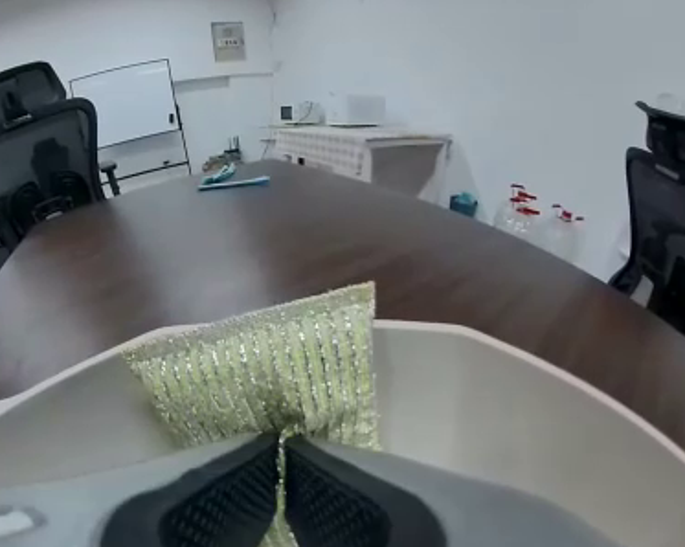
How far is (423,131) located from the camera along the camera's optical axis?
231.3 centimetres

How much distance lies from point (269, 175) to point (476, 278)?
0.584 m

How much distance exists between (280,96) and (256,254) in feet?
14.604

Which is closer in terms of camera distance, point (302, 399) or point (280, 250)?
point (302, 399)

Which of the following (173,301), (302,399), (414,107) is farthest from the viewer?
(414,107)

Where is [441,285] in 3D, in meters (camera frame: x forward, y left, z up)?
(0.305, -0.107, -0.012)

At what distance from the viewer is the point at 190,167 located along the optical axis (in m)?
3.392

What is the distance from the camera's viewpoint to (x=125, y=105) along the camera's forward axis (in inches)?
96.14

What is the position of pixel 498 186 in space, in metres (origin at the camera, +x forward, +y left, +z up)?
(2.145, -1.240, 0.686)

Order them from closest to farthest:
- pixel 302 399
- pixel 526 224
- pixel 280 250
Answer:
pixel 302 399
pixel 280 250
pixel 526 224

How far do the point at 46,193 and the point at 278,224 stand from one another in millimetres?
1013

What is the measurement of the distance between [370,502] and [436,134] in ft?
8.391

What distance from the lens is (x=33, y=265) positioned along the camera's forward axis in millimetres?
314

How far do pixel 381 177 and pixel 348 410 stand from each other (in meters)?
2.433

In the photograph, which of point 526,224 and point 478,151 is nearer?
point 526,224

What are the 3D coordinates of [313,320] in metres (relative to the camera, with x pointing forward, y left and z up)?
(0.109, 0.011, -0.018)

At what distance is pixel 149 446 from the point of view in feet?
0.314

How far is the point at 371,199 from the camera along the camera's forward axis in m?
0.537

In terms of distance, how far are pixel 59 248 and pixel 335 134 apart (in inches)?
72.04

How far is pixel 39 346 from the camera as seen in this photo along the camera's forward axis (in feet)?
0.581

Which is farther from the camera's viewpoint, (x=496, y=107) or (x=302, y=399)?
(x=496, y=107)

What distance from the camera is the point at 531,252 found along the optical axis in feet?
1.285

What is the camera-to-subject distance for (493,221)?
2252 millimetres
